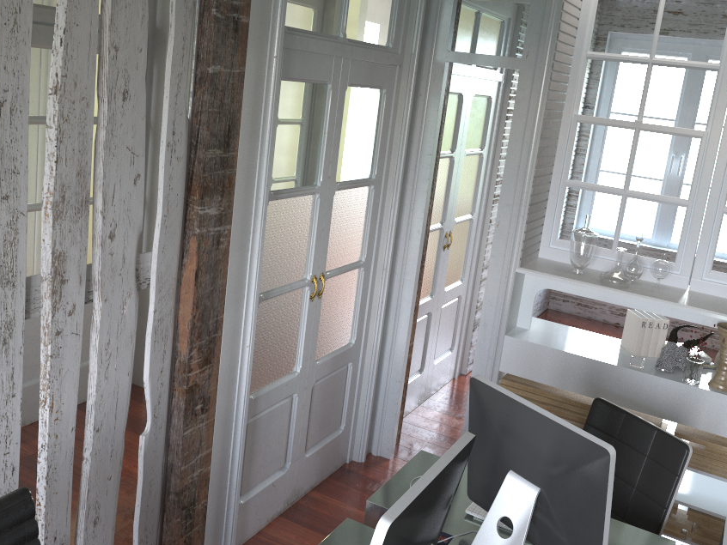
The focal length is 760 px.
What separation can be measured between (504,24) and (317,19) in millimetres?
1060

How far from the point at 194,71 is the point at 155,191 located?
6.93ft

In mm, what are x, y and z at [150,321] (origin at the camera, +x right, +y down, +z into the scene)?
(-689, 158, 2473)

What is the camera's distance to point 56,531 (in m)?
2.31

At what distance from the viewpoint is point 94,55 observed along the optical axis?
2010 mm

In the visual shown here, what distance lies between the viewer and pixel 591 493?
6.32ft

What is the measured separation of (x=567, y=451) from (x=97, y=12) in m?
1.67

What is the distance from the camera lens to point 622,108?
3.66m

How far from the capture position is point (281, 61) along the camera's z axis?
264 cm

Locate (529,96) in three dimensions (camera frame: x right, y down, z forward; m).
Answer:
(0.77, -0.82, 3.50)

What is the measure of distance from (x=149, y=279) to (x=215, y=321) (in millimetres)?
341

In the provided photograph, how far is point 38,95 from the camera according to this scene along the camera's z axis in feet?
15.2

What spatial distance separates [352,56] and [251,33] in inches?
30.2

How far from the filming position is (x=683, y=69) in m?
3.50

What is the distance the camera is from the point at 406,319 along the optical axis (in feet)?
13.2

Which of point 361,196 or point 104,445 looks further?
point 361,196

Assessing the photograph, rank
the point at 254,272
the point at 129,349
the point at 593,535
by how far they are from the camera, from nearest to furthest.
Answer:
1. the point at 593,535
2. the point at 129,349
3. the point at 254,272

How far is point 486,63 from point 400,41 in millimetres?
421

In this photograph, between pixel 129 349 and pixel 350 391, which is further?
pixel 350 391

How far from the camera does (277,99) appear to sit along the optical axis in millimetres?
2825

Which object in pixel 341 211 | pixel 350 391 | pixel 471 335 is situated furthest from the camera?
pixel 471 335

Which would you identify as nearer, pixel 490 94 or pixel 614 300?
pixel 614 300

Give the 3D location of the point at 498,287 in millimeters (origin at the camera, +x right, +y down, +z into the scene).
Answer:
(661, 75, 3730)
